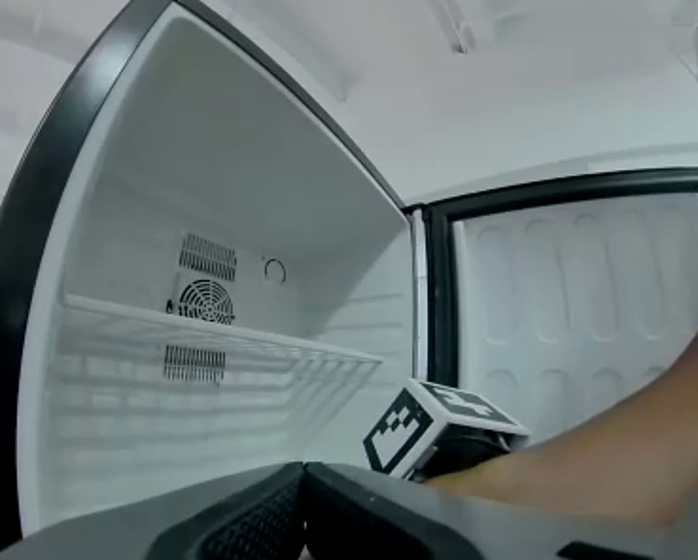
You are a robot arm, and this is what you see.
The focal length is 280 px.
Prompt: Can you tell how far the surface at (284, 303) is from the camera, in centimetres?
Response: 48.0 cm.

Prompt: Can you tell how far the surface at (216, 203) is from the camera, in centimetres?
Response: 34.8 cm.

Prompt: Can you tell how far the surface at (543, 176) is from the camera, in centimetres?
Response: 34.4 cm.

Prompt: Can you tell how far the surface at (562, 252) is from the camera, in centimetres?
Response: 32.4 cm.

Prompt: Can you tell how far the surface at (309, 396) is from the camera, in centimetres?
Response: 43.2 cm.

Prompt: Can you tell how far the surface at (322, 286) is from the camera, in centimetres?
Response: 48.7 cm.

